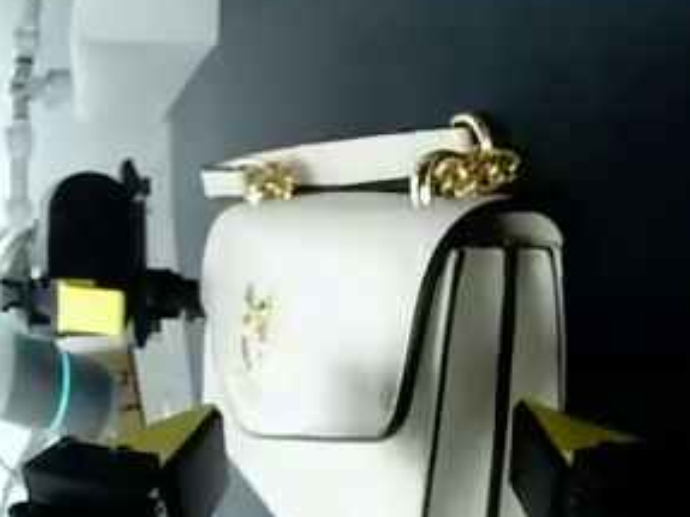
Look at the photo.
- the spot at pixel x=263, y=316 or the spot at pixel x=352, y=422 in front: The spot at pixel x=352, y=422
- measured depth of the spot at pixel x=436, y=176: 0.14 m
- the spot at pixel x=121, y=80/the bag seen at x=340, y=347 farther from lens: The spot at pixel x=121, y=80
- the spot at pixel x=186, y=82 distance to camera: 0.57 m
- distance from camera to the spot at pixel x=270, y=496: 0.20 m
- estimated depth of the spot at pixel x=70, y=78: 1.74 m
